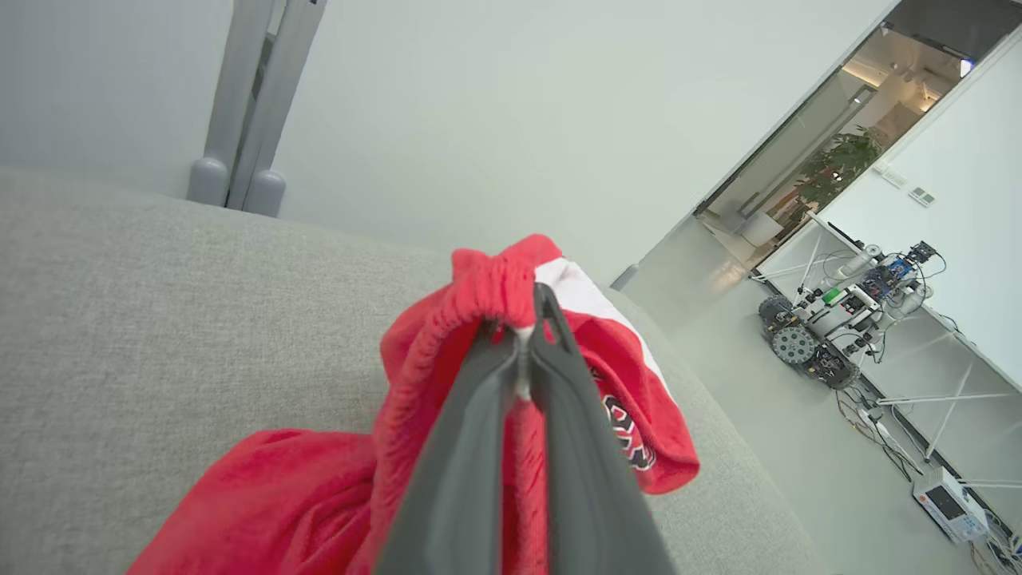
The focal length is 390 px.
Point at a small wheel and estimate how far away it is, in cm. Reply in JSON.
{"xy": [793, 344], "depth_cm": 218.0}
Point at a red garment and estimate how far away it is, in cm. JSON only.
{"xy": [289, 508], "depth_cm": 15.2}
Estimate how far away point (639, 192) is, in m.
0.905
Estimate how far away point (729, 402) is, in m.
1.586
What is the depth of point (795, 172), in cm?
379.8
